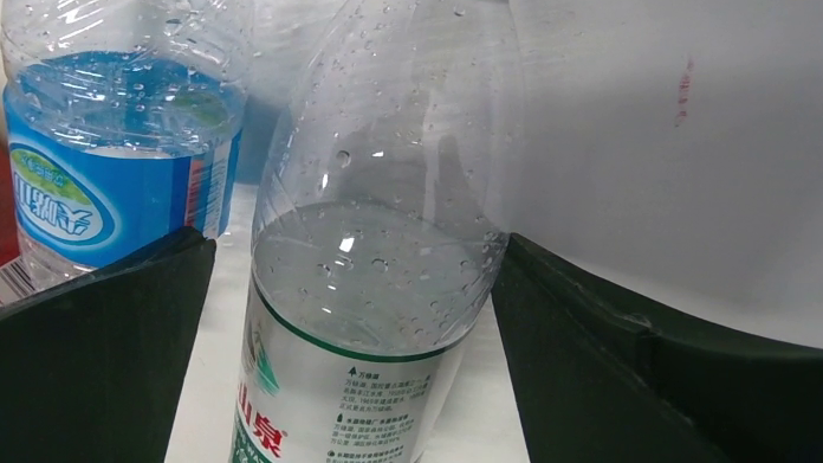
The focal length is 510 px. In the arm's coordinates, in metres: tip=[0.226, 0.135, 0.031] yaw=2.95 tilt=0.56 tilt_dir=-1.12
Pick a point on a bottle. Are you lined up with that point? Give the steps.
Bottle: pixel (378, 231)
Spot straight below the gripper: (347, 239)
Offset right in the image: about 0.015 m
Offset up in the image: about 0.017 m
Image right, in the arm's axes = (cos(yaw), sin(yaw)) = (cos(2.95), sin(2.95)) = (-0.982, 0.190)
Image up, in the arm's axes = (-sin(yaw), cos(yaw)) = (-0.190, -0.982)
Move = offset right * image right + offset up * image up = 0.015 * (-0.982, 0.190) + 0.017 * (-0.190, -0.982) = (-0.018, -0.014) m
Target = tip + move = (0.226, 0.135) + (-0.018, -0.014) = (0.208, 0.121) m
Distance to move = sqrt((-0.018)^2 + (-0.014)^2) = 0.023 m
Lined up (within 0.02 m)? 0.023 >= 0.02, so no
